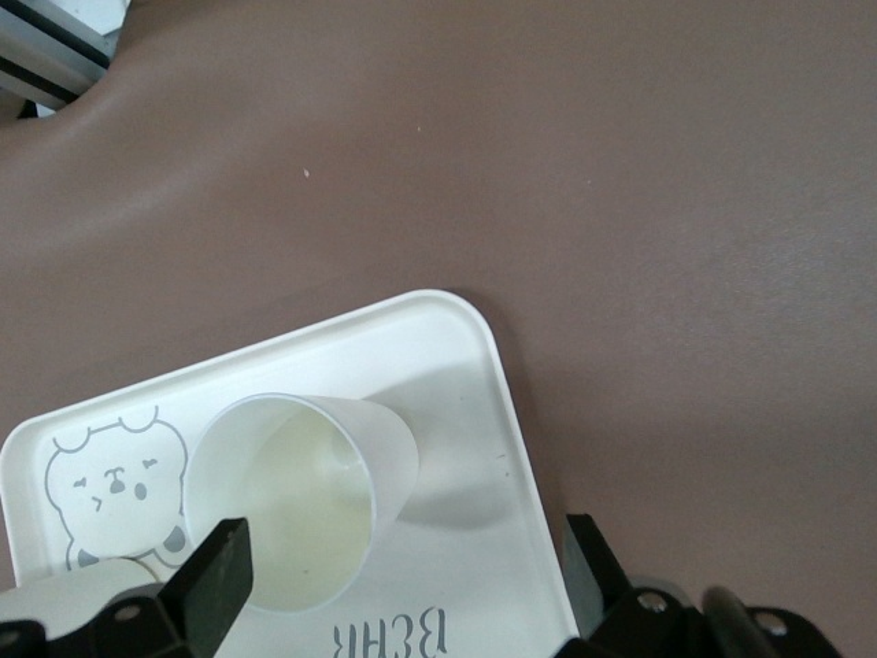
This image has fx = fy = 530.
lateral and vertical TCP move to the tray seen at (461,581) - Right: 21 millimeters; down: 68 millimeters
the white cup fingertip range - 119 millimeters
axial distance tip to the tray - 78 millimeters
